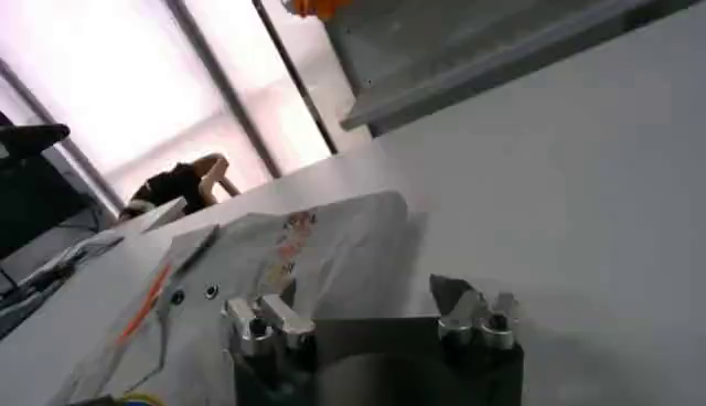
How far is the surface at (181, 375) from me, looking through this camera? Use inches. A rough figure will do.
Around 11 inches.
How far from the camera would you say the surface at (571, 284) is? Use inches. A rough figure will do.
That's 7 inches.
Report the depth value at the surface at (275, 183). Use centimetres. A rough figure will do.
It's roughly 65 centimetres from the lens.
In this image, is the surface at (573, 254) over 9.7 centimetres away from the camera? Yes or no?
Yes
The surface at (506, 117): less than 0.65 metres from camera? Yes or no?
Yes
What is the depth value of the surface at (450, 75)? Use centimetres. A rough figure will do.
100 centimetres, roughly.
